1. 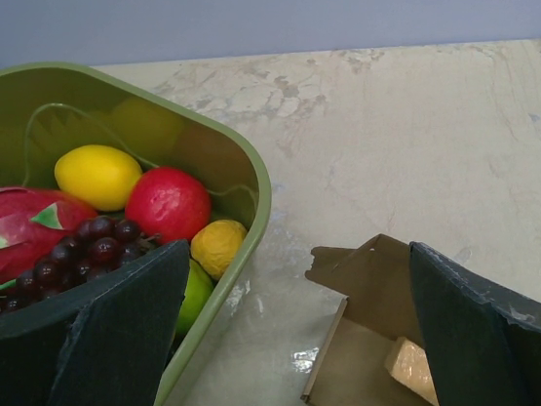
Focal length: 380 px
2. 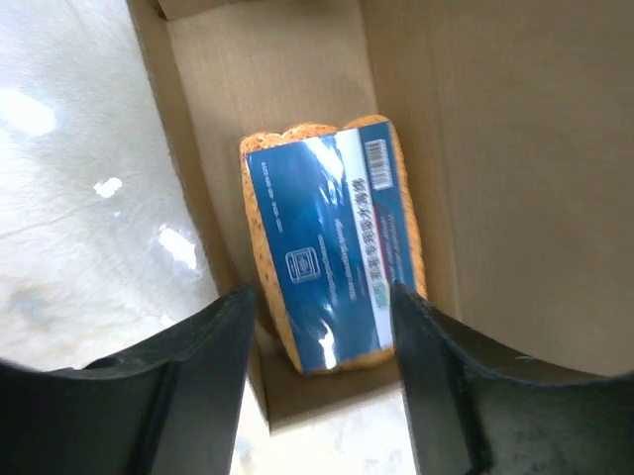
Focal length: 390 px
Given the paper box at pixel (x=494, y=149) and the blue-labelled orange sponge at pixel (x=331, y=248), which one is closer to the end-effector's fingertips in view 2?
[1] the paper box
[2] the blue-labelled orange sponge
2
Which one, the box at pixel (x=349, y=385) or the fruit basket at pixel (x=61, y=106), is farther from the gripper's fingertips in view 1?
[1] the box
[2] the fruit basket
2
